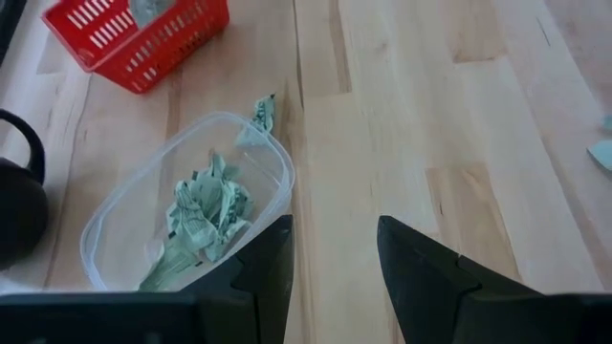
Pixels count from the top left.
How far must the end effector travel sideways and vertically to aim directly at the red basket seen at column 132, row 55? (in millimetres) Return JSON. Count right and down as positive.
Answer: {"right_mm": -167, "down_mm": -62}
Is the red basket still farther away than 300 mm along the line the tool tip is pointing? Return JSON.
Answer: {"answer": false}
